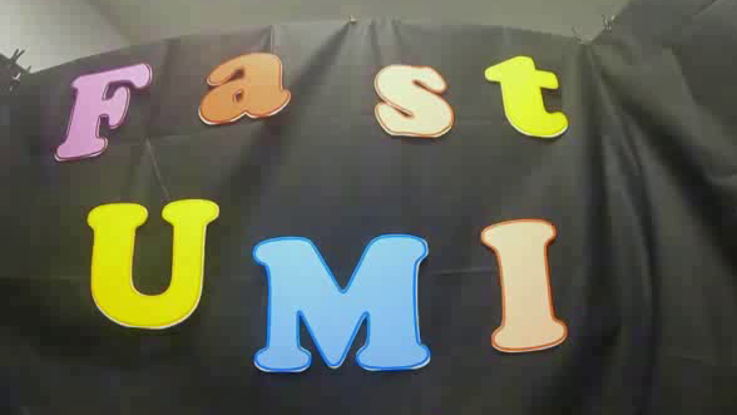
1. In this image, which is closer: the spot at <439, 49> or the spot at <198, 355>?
the spot at <198, 355>
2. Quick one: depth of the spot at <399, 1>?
2258 mm
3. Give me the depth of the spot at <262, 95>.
1023 mm
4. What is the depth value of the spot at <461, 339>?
786 mm
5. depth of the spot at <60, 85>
1098 mm
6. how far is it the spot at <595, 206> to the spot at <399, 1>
2025 mm
